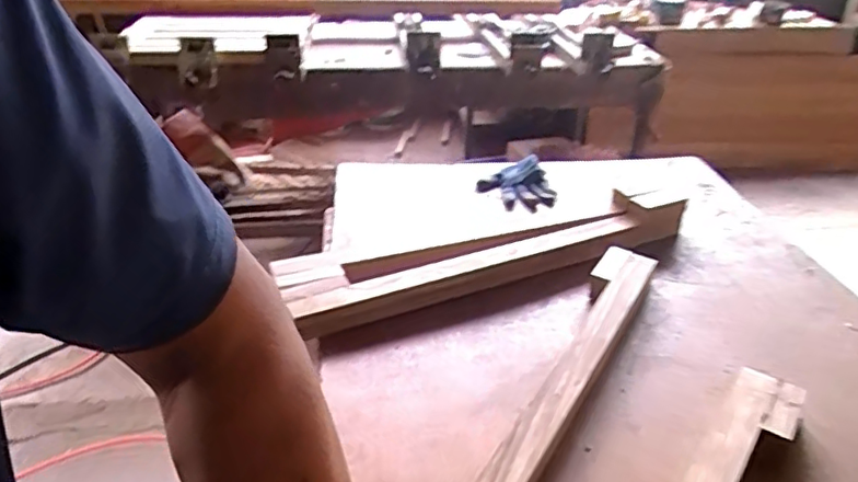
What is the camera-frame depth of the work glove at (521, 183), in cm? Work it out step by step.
Opposite edges: (475, 191), (539, 159)
Real size across the view ≈ 15.1 cm
Size in pixels = √((539 - 475)² + (191 - 159)²) = 72 px
Focal length ≈ 640 px
Distance = focal length · real size / size in pixels = 640 · 15.1 / 72 = 134.2 cm
